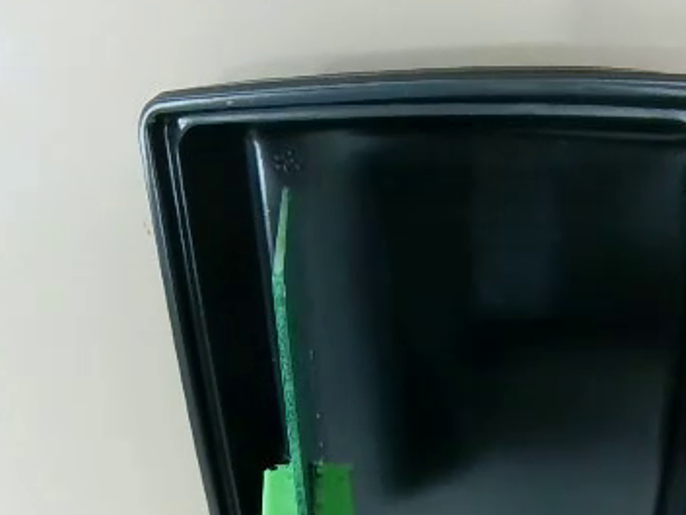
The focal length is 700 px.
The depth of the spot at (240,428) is 19.8 centimetres.
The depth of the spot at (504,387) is 17.3 centimetres.
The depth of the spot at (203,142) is 17.8 centimetres.
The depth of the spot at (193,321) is 18.6 centimetres.
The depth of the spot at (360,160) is 17.7 centimetres.
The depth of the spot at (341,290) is 19.2 centimetres.
